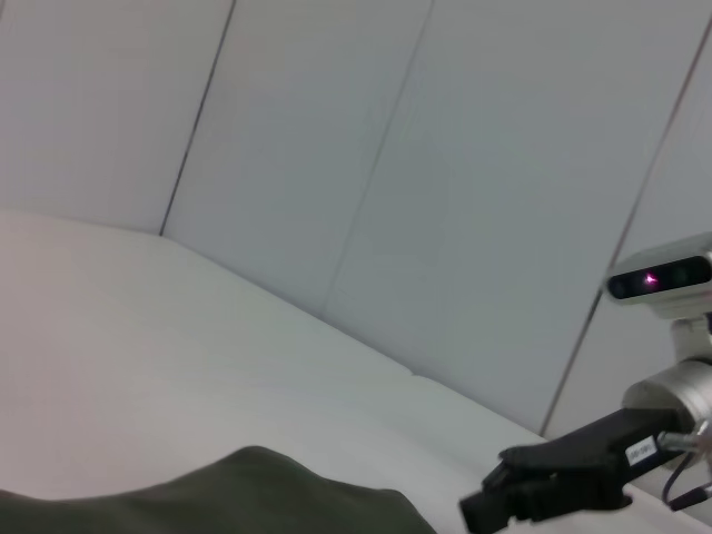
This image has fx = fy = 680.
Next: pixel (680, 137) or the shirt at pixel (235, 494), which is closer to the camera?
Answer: The closer one is the shirt at pixel (235, 494).
